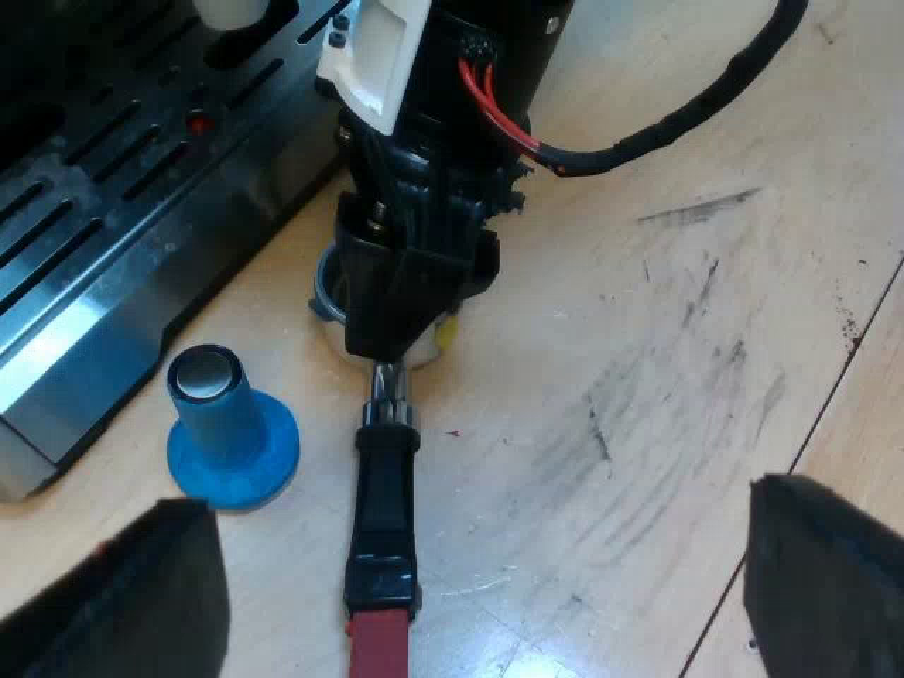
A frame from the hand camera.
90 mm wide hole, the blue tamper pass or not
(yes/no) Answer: Yes.
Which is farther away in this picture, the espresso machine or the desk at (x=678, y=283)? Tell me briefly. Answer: The desk, by depth.
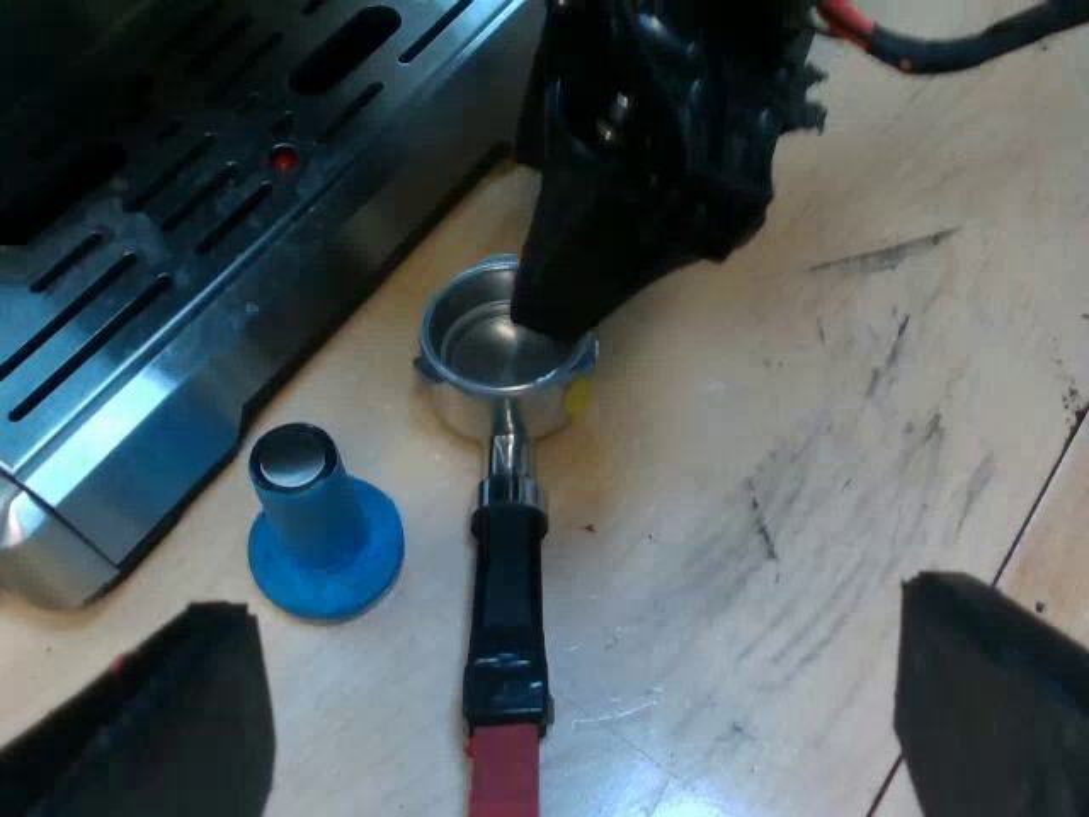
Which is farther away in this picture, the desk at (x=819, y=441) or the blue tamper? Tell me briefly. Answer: The desk, by depth.
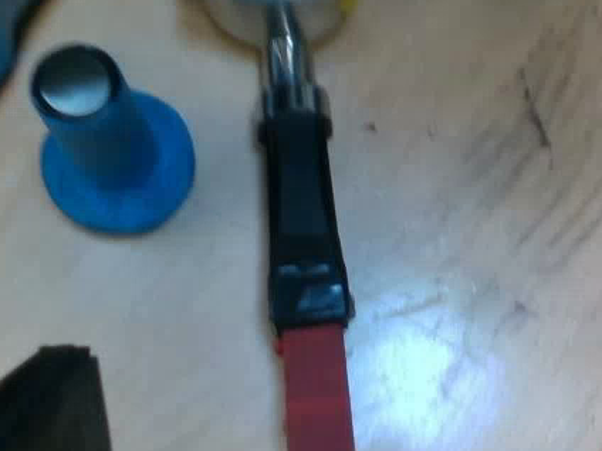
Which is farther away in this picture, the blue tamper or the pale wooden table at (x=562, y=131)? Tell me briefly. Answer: The pale wooden table, by depth.
